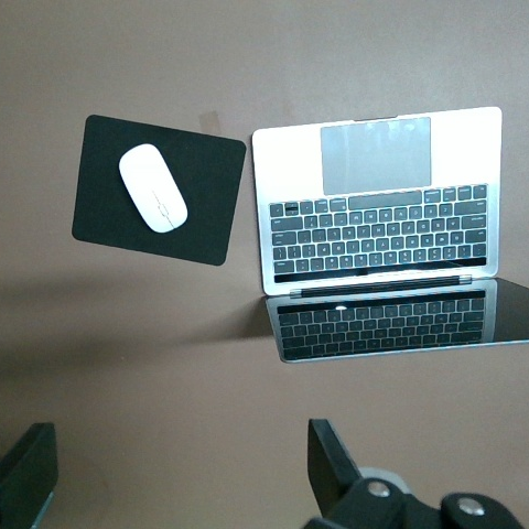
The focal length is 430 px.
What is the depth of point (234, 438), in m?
0.606
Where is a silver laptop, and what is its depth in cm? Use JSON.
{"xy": [378, 209], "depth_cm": 53.7}
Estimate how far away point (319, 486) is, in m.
0.133
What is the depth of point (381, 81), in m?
0.515
